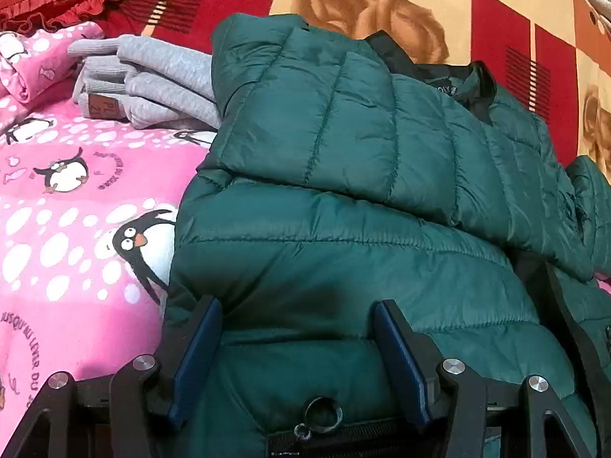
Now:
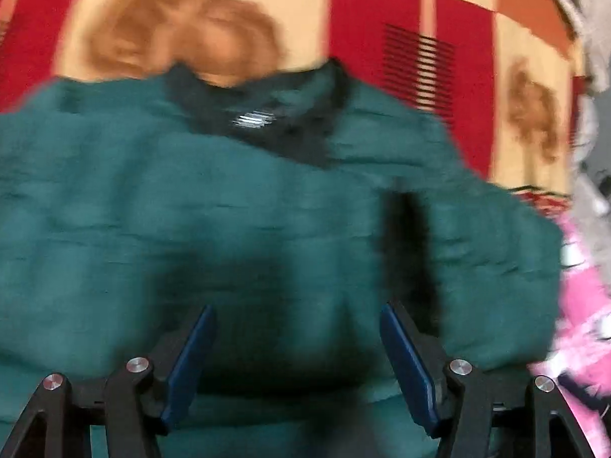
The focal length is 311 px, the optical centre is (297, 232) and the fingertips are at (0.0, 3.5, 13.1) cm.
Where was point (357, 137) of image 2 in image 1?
[500, 119]
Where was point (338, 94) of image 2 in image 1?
[484, 87]
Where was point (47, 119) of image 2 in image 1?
[290, 33]
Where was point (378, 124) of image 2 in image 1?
[510, 114]
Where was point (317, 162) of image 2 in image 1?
[487, 123]
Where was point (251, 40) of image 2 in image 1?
[427, 37]
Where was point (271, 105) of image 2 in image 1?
[446, 84]
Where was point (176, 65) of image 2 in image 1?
[379, 35]
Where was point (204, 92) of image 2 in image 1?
[405, 59]
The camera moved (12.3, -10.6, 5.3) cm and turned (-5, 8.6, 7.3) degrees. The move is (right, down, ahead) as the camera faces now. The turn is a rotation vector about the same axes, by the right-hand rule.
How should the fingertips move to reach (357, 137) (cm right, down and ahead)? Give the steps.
In image 1: (500, 119)
Lens distortion: too large to triangulate
Estimated depth: about 25.8 cm
Right of the camera: about 5.2 cm
Down from the camera: about -8.3 cm
From the fingertips = (right, down, depth) - fingertips = (5.2, -8.3, 25.8) - (0.0, 3.5, 13.1) = (5.2, -11.8, 12.7) cm
Between the fingers? no
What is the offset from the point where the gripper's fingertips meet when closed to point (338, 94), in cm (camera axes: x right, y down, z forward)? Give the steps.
In image 1: (484, 87)
Lens distortion: too large to triangulate
Estimated depth: about 25.5 cm
Right of the camera: about 3.7 cm
Down from the camera: about -12.3 cm
From the fingertips = (right, down, depth) - fingertips = (3.7, -12.3, 25.5) - (0.0, 3.5, 13.1) = (3.7, -15.8, 12.4) cm
Between the fingers? no
